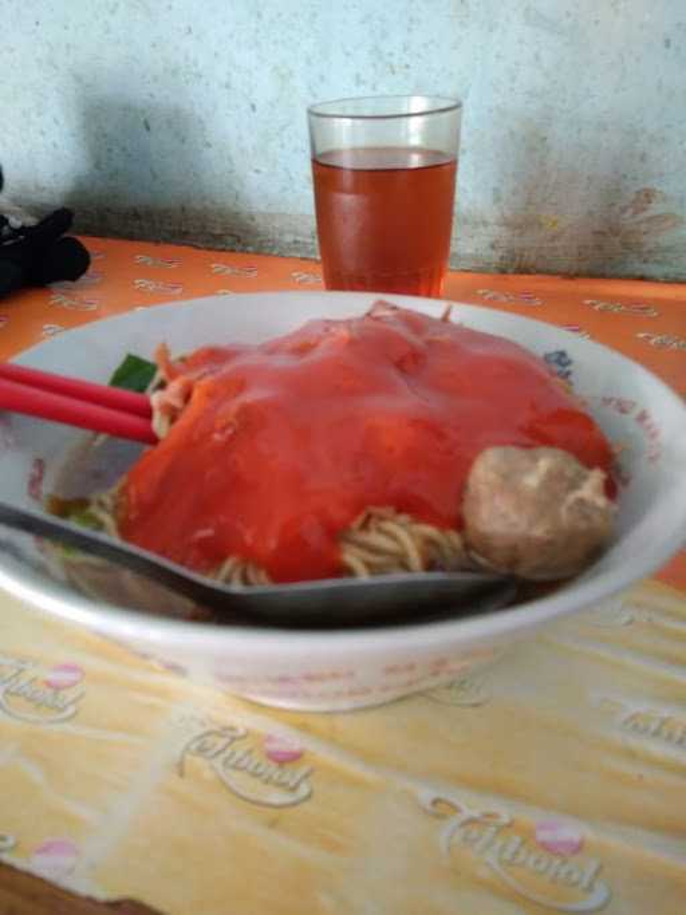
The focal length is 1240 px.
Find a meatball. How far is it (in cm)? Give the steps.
Location: (535, 512)
Edge pixels: (464, 496), (611, 531)
Apparent size = sqrt((611 - 464)^2 + (531 - 496)^2) = 151 px
True size ≈ 4.3 cm
Depth = focal length * true size / apparent size = 1240 * 4.3 / 151 = 35.3 cm
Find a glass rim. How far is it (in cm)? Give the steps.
Location: (354, 115)
Edge pixels: (307, 110), (461, 103)
Apparent size = sqrt((461 - 307)^2 + (110 - 103)^2) = 154 px
True size ≈ 7.5 cm
Depth = focal length * true size / apparent size = 1240 * 7.5 / 154 = 60.4 cm
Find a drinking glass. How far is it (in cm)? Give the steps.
Location: (386, 192)
Edge pixels: (383, 291), (386, 98)
Apparent size = sqrt((386 - 383)^2 + (291 - 98)^2) = 193 px
True size ≈ 9.2 cm
Depth = focal length * true size / apparent size = 1240 * 9.2 / 193 = 59.1 cm
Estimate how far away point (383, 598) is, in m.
0.33
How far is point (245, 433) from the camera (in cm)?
37.2
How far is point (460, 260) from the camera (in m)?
0.72
